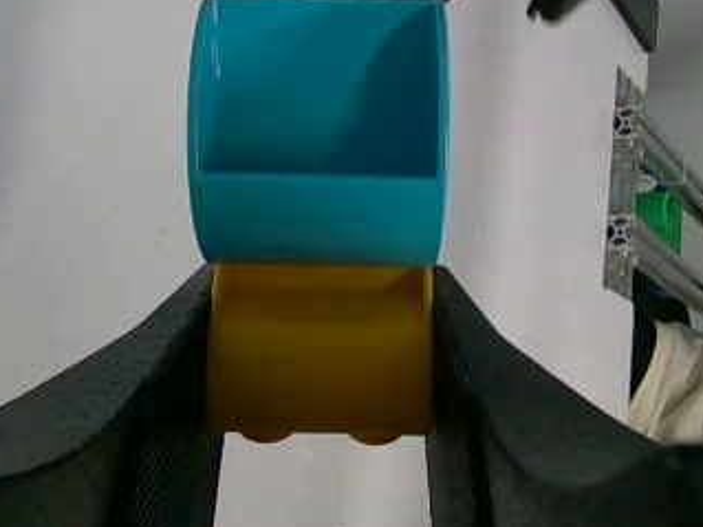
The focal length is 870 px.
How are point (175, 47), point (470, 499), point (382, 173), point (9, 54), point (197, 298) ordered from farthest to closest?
1. point (175, 47)
2. point (9, 54)
3. point (197, 298)
4. point (382, 173)
5. point (470, 499)

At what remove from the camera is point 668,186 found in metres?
0.989

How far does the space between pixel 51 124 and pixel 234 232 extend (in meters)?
0.281

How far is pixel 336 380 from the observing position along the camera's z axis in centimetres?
11.4

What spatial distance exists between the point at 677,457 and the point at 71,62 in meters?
0.366

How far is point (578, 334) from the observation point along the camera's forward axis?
80.7 cm

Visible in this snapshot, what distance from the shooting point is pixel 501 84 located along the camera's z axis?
2.268ft

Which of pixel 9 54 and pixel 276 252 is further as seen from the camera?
pixel 9 54

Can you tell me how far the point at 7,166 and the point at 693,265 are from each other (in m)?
0.881

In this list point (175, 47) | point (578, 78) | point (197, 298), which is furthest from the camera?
point (578, 78)

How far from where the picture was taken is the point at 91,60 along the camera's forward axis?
375 mm

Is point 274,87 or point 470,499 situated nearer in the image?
point 470,499

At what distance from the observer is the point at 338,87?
0.106 m

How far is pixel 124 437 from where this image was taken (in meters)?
0.082

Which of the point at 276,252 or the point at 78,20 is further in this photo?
the point at 78,20

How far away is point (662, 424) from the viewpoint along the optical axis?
1.049 m

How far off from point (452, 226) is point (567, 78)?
0.851 feet

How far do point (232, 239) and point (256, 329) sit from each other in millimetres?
12

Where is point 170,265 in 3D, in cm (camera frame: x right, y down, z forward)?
(-8.6, 0.0, 41.4)

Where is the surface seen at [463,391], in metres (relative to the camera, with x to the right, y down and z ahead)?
(0.012, 0.013, 0.093)

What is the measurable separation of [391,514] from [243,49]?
0.503 meters

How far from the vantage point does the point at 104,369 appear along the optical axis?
0.326 feet

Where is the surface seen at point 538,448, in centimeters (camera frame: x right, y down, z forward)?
(1.6, 1.6, 7.6)
